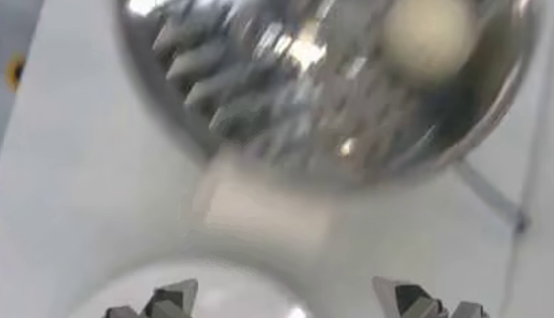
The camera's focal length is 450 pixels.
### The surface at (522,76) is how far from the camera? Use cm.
approx. 33.4cm

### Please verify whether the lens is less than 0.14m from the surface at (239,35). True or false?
false

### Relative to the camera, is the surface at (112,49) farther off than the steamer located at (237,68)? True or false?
true

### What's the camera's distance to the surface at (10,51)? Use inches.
approx. 34.8in

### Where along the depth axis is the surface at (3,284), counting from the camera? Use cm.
approx. 41.9cm

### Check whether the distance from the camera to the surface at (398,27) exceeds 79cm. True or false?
false

